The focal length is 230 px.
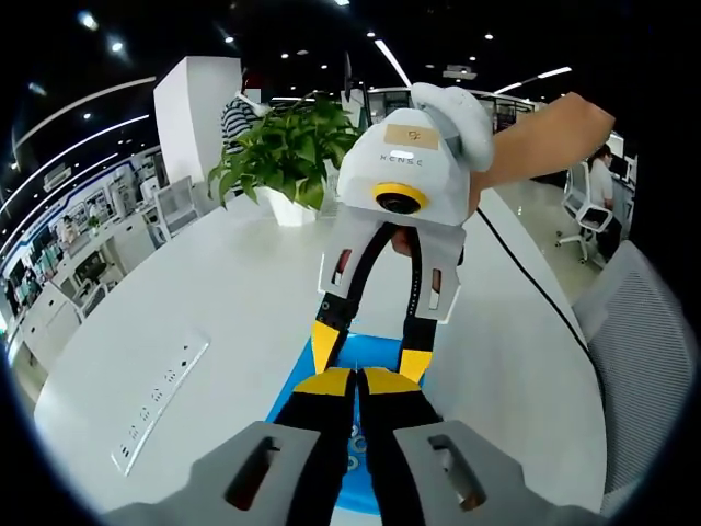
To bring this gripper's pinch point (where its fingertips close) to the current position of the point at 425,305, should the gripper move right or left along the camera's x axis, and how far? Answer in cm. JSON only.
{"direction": "right", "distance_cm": 4.3}

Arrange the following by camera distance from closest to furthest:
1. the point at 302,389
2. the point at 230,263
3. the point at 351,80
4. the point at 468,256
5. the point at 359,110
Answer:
the point at 302,389
the point at 468,256
the point at 230,263
the point at 351,80
the point at 359,110

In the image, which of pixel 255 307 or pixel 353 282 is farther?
pixel 255 307

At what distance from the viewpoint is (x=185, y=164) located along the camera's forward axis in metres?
2.236

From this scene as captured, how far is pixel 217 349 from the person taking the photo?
283 mm

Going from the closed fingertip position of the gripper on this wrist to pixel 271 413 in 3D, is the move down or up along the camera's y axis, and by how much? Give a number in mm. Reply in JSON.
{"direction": "down", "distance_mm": 73}

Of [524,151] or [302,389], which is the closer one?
[302,389]

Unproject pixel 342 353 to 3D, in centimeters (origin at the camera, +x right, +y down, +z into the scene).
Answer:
(-1.5, 10.4, 25.3)

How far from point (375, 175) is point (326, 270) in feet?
0.277

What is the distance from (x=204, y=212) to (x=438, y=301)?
2673 mm

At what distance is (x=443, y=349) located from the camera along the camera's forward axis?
0.259 metres

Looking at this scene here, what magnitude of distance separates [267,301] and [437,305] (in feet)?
0.983

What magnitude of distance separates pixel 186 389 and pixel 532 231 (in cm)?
277.6

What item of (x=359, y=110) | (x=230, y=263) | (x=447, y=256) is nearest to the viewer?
(x=447, y=256)

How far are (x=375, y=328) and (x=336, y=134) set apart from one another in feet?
1.413

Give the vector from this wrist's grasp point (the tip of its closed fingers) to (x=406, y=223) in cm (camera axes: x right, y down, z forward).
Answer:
(3.1, -8.5, 3.4)

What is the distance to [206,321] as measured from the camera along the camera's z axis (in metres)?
0.330

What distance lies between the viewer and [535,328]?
0.250m

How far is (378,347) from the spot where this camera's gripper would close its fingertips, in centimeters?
11.9

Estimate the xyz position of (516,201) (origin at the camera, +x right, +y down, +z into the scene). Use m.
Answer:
(2.314, -0.896, 2.654)

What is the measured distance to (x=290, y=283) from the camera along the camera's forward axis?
15.86 inches

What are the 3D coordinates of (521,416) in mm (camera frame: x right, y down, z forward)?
(180, 166, 158)

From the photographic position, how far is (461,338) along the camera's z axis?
26.7 centimetres

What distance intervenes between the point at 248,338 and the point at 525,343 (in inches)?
15.34

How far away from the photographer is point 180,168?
2290 millimetres

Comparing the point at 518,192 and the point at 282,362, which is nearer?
the point at 282,362

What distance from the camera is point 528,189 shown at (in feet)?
10.241
